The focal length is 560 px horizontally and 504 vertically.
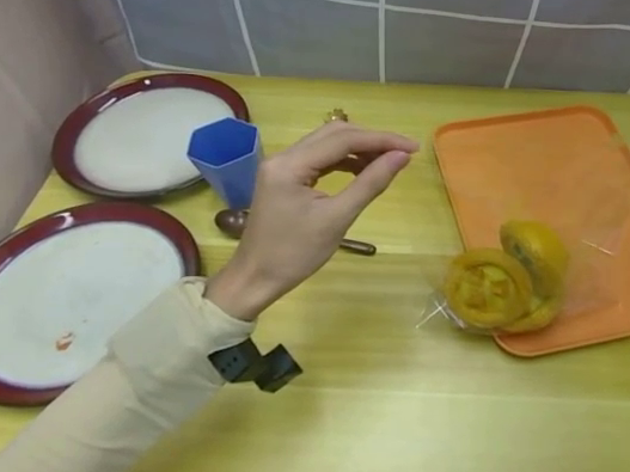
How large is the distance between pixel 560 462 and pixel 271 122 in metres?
0.479

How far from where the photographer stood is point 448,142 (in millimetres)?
608

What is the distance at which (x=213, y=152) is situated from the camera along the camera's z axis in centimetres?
53.6

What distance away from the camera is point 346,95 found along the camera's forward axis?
2.253 ft

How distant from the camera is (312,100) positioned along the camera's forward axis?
2.257 ft

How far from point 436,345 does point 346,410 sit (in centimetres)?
9.2

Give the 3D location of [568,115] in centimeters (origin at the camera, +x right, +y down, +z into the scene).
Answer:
(29.4, -15.6, 60.3)

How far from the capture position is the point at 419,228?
1.838 ft

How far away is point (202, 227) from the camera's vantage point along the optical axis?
57.3cm

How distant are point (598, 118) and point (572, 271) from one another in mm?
231

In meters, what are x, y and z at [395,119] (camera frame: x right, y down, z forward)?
(0.091, -0.152, 0.645)

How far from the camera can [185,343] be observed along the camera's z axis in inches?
13.49

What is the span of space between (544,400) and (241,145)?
1.180 feet

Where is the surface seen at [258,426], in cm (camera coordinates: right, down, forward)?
(-4.0, 16.2, 48.7)

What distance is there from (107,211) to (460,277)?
0.369 meters

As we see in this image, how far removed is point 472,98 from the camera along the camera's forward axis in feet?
2.130

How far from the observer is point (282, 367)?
1.304 feet

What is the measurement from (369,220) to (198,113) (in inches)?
9.56
